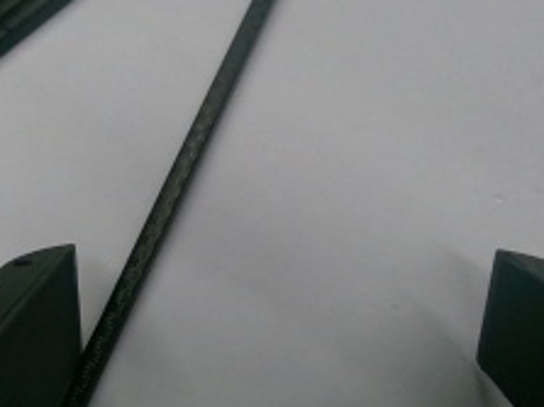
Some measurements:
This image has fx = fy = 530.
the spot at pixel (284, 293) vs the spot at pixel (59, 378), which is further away spot at pixel (284, 293)
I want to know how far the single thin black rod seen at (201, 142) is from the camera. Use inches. 4.9
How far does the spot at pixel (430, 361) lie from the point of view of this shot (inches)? 4.3
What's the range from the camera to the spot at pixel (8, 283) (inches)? 2.9
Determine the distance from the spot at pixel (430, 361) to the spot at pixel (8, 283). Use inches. 3.2
